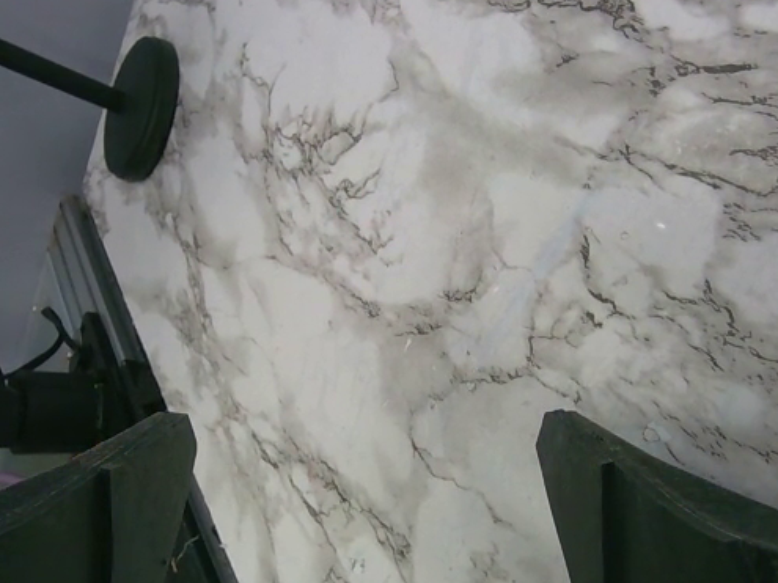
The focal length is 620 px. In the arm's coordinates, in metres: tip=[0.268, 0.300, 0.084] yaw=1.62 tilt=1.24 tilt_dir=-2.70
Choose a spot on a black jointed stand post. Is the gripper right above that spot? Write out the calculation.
Black jointed stand post: pixel (140, 104)
Going straight down, the gripper lands at: (534, 433)
Offset right in the image: about -0.311 m
Offset up in the image: about 0.254 m
Image right, in the arm's axes = (cos(yaw), sin(yaw)) = (cos(1.62), sin(1.62)) = (-0.049, 0.999)
Image up, in the arm's axes = (-sin(yaw), cos(yaw)) = (-0.999, -0.049)
Move = offset right * image right + offset up * image up = -0.311 * (-0.049, 0.999) + 0.254 * (-0.999, -0.049) = (-0.239, -0.323) m
New position = tip + move = (0.268, 0.300) + (-0.239, -0.323) = (0.029, -0.023) m
Distance to move = sqrt((-0.239)^2 + (-0.323)^2) = 0.402 m
Lined up (within 0.02 m)? 0.402 >= 0.02, so no
